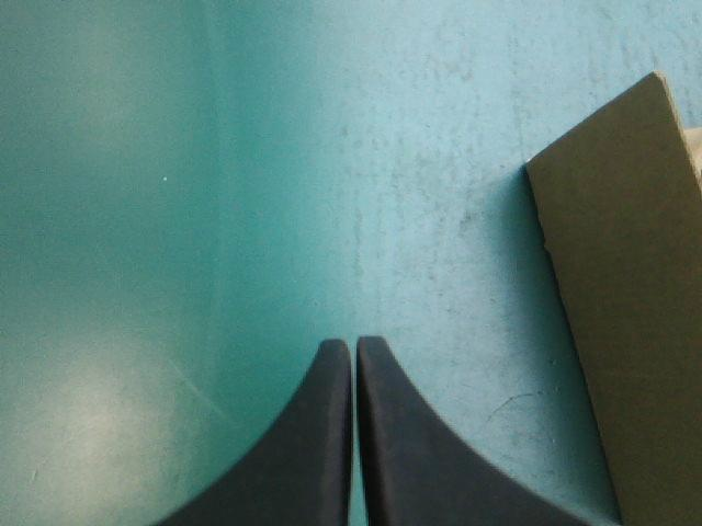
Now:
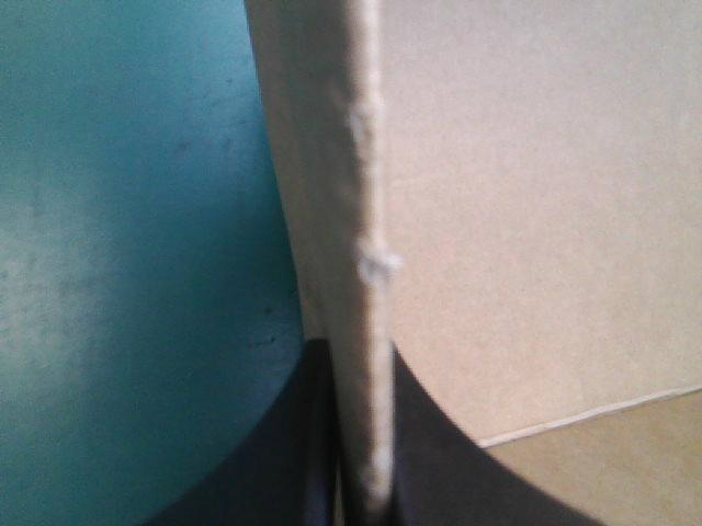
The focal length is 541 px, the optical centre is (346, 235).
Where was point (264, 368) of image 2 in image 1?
[566, 417]
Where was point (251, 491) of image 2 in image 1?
on the gripper
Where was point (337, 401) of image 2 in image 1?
on the gripper
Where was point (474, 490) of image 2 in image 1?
on the gripper
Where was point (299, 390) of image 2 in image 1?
on the gripper
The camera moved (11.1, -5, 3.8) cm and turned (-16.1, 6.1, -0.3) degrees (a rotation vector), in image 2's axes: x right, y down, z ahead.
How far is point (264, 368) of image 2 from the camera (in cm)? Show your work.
In image 1: (566, 417)
Lens distortion: small
Corrected for the turn = (566, 417) rotated by (16.1, -6.1, 0.3) degrees = (492, 256)
Shift in x = 492 - 264 = 228 px
Pixels from centre = 492 - 346 = 146 px
Depth = (focal length × move right - pixels from centre × move ahead) / shift = (541 × 11.1 - 146 × 3.8) / 228 = (6005.1 - 554.8) / 228 = 5450.3 / 228 = 23.9 cm
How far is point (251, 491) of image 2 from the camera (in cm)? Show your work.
In image 1: it moves with the camera, so can't triangulate
Estimated depth ≈ 6.5 cm
